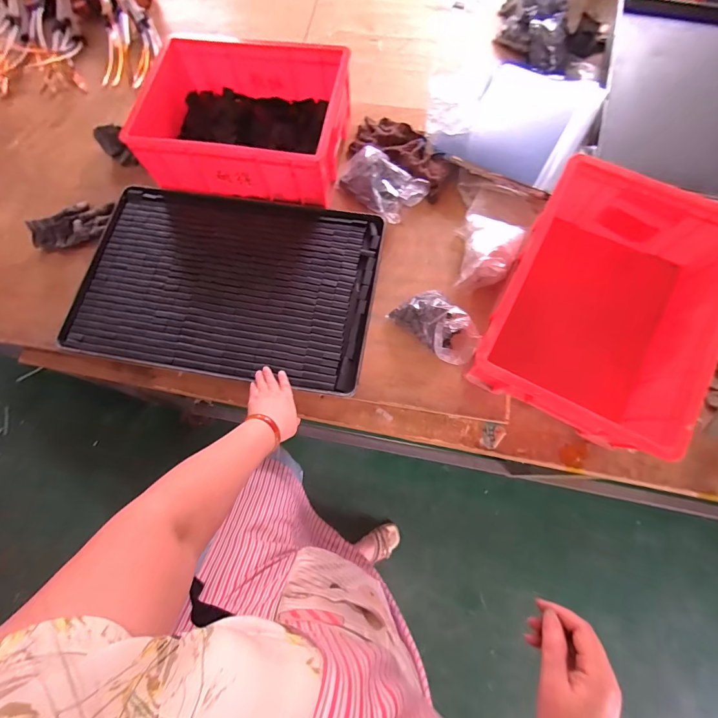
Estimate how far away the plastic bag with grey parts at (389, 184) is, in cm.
77.8
